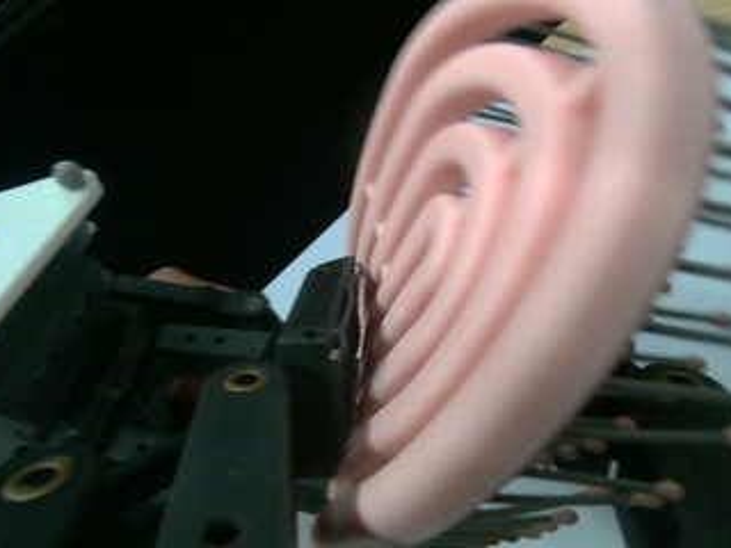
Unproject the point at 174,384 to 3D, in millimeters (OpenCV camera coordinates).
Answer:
(-65, 38, 171)

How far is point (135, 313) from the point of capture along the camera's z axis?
16.7 cm

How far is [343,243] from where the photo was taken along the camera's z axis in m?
0.452

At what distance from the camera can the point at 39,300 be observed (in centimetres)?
14.4

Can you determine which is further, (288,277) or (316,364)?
(288,277)

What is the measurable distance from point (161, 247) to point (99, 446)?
1.018 metres

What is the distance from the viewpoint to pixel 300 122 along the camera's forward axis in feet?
3.686

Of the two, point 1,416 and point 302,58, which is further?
point 302,58

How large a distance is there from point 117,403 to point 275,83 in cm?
102.7

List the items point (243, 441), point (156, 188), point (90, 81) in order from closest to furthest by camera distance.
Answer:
point (243, 441) → point (90, 81) → point (156, 188)

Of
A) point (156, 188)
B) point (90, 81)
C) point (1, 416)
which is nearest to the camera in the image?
point (1, 416)

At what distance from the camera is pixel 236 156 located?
1.086 m

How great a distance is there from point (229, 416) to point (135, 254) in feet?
3.657

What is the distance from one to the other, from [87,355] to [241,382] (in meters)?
0.112

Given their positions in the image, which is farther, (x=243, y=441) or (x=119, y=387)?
(x=119, y=387)

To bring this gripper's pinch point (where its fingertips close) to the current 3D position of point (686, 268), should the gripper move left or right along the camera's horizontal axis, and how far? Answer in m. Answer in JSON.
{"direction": "right", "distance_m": 0.150}

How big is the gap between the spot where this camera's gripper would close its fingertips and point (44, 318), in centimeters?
11.0

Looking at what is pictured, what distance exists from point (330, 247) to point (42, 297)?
0.326 m

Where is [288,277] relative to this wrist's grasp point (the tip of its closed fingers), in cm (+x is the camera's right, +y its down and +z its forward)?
(-8.4, -0.3, 35.7)

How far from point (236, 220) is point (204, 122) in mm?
221

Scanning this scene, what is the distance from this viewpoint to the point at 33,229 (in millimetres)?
126

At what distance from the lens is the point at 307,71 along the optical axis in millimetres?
1093

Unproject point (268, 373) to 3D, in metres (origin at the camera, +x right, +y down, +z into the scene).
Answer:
(-0.014, 0.015, 0.073)

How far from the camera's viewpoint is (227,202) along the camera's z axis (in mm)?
1113

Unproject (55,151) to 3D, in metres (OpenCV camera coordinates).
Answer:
(-0.574, -0.227, 0.937)

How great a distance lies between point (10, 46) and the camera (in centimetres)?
85.1

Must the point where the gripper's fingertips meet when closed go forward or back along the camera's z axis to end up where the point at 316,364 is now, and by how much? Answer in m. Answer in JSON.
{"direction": "back", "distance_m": 0.035}
